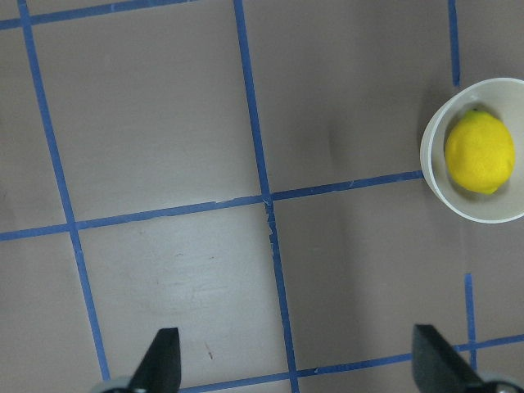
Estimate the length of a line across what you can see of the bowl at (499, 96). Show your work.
True size ≈ 14.0 cm
Opposite edges: (472, 85), (472, 220)
Apparent size = 220 - 85 = 135 px
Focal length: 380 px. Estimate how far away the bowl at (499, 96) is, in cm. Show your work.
Depth = focal length * true size / apparent size = 380 * 14.0 / 135 = 39.4 cm
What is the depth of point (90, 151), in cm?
44.8
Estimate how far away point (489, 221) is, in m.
0.40
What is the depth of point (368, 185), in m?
0.47
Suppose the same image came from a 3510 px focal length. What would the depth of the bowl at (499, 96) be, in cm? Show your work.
Depth = focal length * true size / apparent size = 3510 * 14.0 / 135 = 364.0 cm
